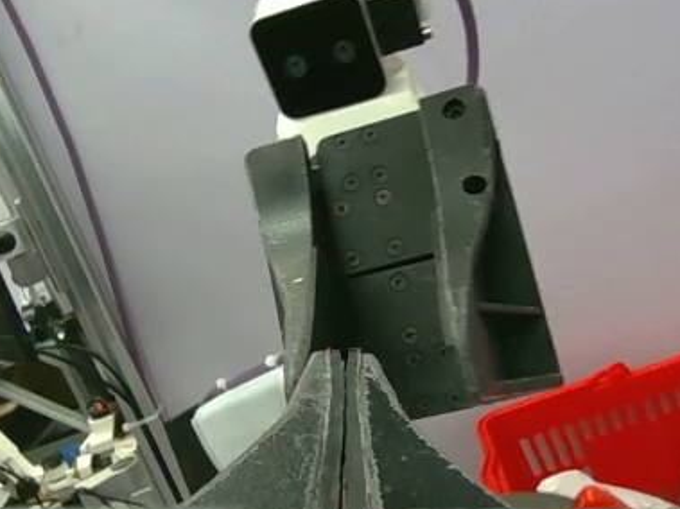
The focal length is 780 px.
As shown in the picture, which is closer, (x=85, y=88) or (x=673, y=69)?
(x=673, y=69)

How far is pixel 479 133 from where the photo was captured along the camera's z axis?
241mm

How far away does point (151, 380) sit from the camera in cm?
81.7

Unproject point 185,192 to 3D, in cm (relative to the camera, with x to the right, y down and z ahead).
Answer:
(-15.2, -6.1, 77.4)

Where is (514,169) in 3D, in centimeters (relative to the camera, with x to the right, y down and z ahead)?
(16.7, -8.1, 74.0)

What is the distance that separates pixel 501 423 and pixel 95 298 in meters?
0.424

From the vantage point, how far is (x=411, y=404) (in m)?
0.243

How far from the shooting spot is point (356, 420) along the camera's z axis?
10.9 cm

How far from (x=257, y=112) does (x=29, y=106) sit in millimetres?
228

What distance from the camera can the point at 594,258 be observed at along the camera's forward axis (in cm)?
75.2

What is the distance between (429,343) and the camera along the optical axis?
24.6 centimetres

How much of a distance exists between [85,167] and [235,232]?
0.162 meters

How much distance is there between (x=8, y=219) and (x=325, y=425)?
0.737m

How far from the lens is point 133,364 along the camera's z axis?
80.3 centimetres

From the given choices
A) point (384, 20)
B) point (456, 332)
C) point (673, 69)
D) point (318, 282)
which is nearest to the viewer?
point (456, 332)

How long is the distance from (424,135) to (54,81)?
59.8 cm

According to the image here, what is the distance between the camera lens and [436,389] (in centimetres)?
24.2

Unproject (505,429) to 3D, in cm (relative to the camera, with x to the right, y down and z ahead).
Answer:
(16.3, 17.2, 75.3)

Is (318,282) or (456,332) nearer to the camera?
(456,332)

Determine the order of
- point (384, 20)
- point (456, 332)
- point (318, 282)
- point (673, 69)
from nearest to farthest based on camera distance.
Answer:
point (456, 332) < point (318, 282) < point (384, 20) < point (673, 69)

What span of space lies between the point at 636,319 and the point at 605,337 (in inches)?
1.36

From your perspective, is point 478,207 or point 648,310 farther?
point 648,310

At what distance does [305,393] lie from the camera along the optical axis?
4.77 inches
